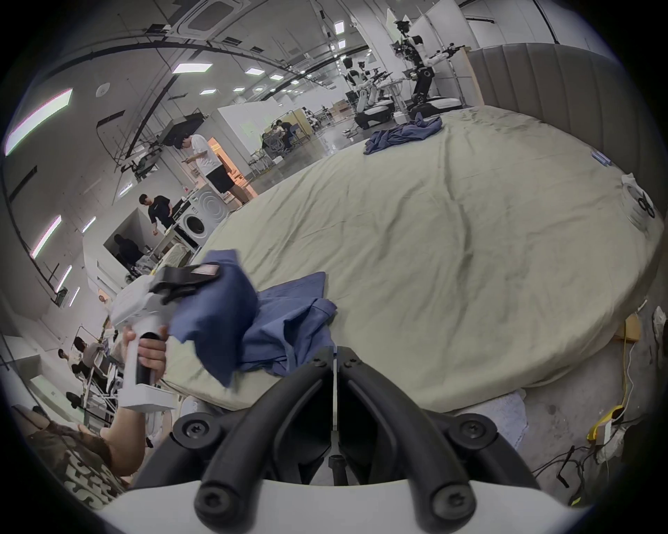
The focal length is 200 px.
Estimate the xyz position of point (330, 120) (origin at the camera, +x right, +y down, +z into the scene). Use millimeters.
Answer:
(-118, -5444, 5991)

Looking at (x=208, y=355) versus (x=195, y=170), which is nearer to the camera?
(x=208, y=355)

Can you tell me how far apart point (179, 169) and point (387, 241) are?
8.848 metres

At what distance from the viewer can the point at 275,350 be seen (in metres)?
0.265

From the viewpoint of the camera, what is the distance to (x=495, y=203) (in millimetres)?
263

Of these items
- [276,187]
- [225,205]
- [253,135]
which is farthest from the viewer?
[253,135]

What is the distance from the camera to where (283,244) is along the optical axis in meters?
0.510

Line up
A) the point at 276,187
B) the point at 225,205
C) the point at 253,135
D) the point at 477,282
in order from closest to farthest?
1. the point at 477,282
2. the point at 276,187
3. the point at 225,205
4. the point at 253,135

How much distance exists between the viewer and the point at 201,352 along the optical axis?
0.706 ft

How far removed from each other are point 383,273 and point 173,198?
8522 mm

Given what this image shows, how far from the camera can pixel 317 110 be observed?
586.5cm

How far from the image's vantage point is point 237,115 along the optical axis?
5.327 m

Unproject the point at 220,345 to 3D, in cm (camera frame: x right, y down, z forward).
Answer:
(-16.2, 11.1, 24.0)

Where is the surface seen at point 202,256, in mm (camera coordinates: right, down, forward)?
(-753, -67, 979)

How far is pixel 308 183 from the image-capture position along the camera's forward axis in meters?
0.803

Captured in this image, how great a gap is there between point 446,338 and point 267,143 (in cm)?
735.4

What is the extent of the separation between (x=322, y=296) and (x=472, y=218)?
0.286 m

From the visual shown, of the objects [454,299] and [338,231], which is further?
[338,231]

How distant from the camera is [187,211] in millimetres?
2368

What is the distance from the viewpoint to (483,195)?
28.8cm

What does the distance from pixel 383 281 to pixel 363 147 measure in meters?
0.812

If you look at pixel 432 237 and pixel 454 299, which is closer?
pixel 454 299

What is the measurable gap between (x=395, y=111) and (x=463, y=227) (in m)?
4.280
